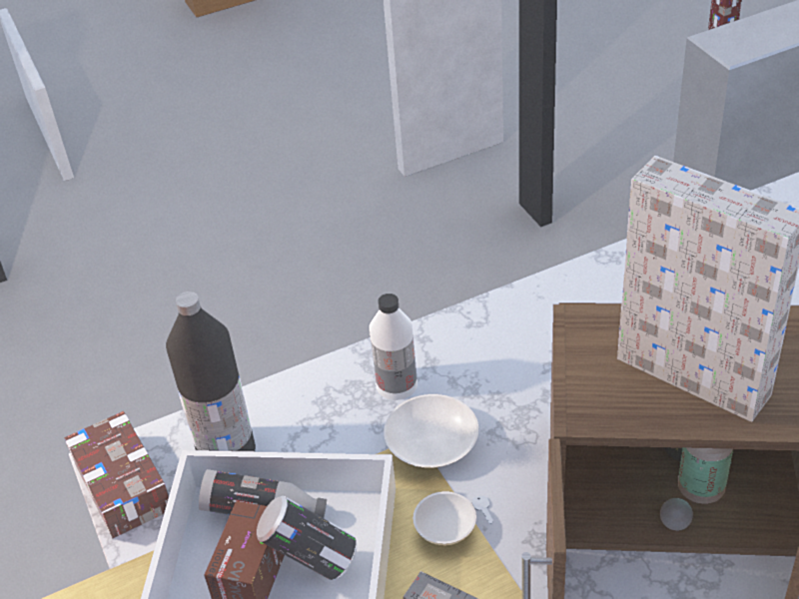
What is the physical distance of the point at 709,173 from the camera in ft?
7.723

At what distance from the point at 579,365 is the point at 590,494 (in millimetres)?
224

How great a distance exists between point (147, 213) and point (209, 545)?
2198 millimetres

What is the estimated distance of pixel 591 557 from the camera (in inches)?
63.47

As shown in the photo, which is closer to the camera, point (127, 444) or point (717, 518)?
point (717, 518)

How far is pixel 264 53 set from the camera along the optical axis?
14.271ft

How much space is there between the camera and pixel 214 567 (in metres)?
1.546

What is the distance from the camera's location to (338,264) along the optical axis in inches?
136.82

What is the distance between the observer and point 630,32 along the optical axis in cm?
428.0

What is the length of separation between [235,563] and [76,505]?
1472mm

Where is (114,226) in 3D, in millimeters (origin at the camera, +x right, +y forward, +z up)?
(-876, 3677, 225)

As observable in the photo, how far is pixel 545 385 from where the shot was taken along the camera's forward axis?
72.60 inches

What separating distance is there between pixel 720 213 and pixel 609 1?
10.941 feet

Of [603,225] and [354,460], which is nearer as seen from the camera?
[354,460]

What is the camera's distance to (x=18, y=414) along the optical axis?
3128mm

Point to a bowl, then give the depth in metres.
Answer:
(444, 518), 1.669 metres

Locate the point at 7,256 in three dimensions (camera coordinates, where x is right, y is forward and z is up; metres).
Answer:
(-1.181, 3.607, 0.131)
